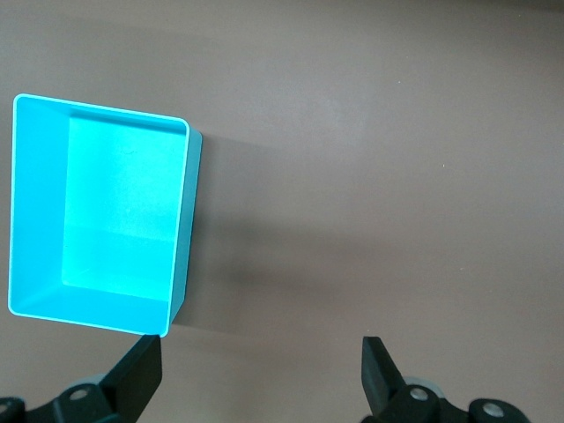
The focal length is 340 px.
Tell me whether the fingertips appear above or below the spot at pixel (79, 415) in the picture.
The fingertips appear above the spot at pixel (79, 415) in the picture.
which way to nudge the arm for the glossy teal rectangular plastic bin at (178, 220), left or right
left
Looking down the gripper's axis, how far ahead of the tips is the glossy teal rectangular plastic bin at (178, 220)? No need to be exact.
31 centimetres along the approach axis.
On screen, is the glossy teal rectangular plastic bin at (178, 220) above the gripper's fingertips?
Yes.
